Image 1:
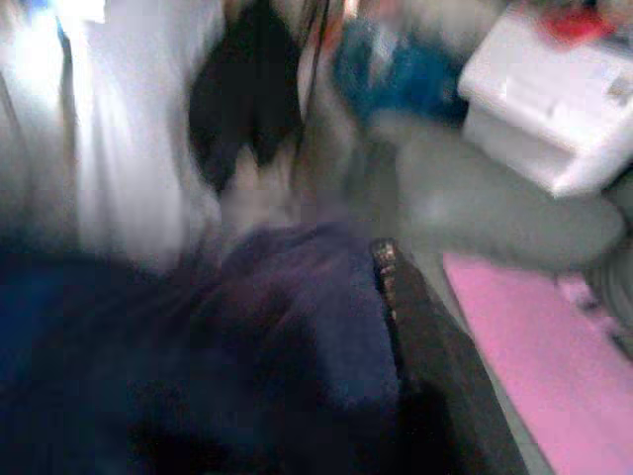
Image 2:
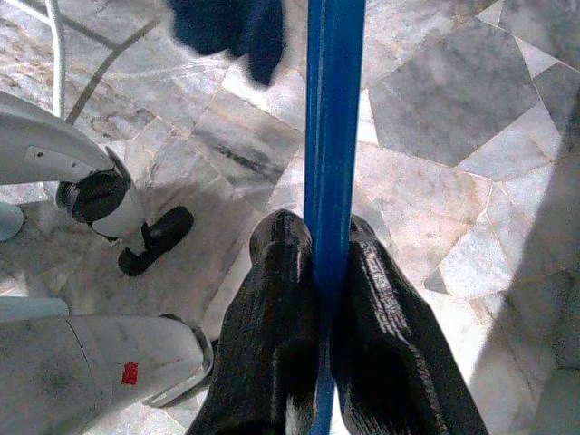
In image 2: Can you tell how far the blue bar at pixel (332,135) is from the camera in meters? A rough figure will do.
Around 0.07 m.

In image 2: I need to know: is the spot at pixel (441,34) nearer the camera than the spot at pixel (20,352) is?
nope

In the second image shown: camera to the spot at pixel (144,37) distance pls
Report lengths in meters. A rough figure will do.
Looks like 0.98 m.

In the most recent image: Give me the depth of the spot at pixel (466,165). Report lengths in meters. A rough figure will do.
It's 0.87 m away.

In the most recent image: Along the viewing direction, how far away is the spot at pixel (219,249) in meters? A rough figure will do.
Roughly 0.80 m from the viewpoint.

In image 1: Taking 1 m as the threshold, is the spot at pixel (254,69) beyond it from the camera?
nope

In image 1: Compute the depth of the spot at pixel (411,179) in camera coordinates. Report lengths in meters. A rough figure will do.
The spot at pixel (411,179) sits about 0.84 m away.

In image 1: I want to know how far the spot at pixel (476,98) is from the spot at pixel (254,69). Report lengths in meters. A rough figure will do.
Approximately 0.52 m.

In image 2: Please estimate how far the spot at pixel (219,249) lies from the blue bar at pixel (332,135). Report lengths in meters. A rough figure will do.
approx 0.75 m

